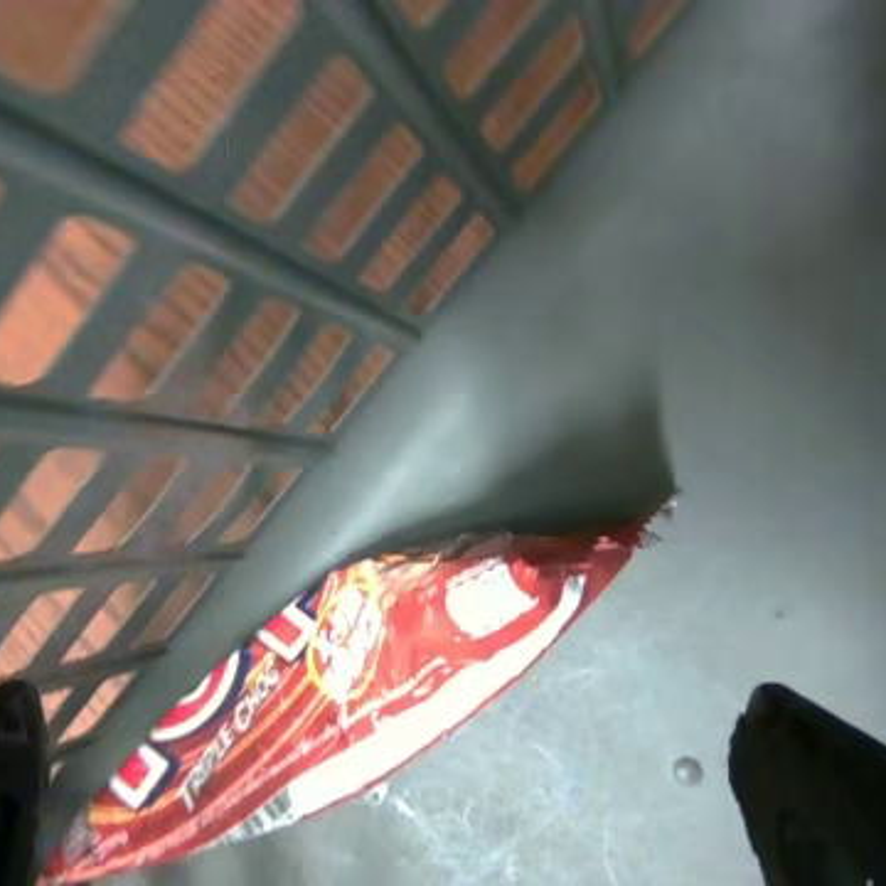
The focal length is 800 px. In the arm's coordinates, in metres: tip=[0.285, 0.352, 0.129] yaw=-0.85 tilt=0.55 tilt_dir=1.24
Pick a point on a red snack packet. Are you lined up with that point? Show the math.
Red snack packet: at (390, 653)
Going straight down, the gripper lands at: (484, 618)
Error right in the picture ≈ -0.025 m
Error up in the picture ≈ -0.013 m
Picture right, in the arm's axes = (cos(yaw), sin(yaw)) = (cos(-0.85), sin(-0.85)) = (0.660, -0.751)
Picture up, in the arm's axes = (-sin(yaw), cos(yaw)) = (0.751, 0.660)
Move = error right * picture right + error up * picture up = -0.025 * (0.660, -0.751) + (-0.013) * (0.751, 0.660) = (-0.026, 0.010) m
Goal = tip + move = (0.285, 0.352) + (-0.026, 0.010) = (0.259, 0.362) m
Length of the move = sqrt((-0.026)^2 + 0.010^2) = 0.028 m
Lined up (within 0.02 m)? 0.028 >= 0.02, so no
